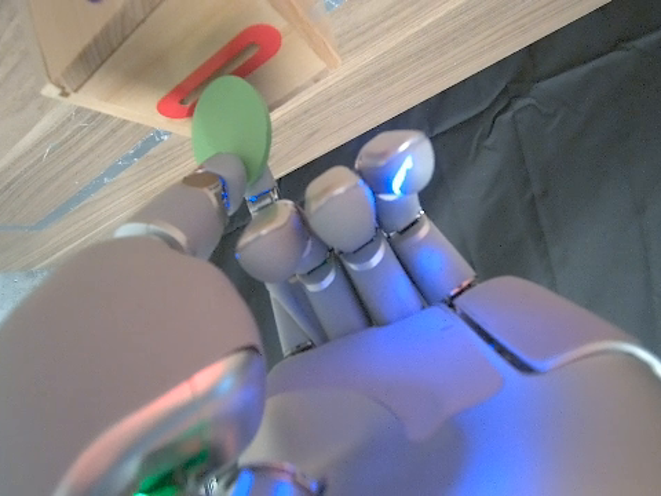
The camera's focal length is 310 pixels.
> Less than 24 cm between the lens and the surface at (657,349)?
no
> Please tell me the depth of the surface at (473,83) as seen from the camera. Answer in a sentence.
Relative to the camera, the surface at (473,83) sits at a depth of 44.0 cm.
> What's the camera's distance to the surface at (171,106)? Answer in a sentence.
The camera is separated from the surface at (171,106) by 13.9 cm.
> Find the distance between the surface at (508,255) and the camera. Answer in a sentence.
Looking through the camera, the surface at (508,255) is about 44.4 cm away.
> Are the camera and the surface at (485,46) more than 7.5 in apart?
yes
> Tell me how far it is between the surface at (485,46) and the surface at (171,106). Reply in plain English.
Straight-line distance, the surface at (485,46) to the surface at (171,106): 37.7 cm.
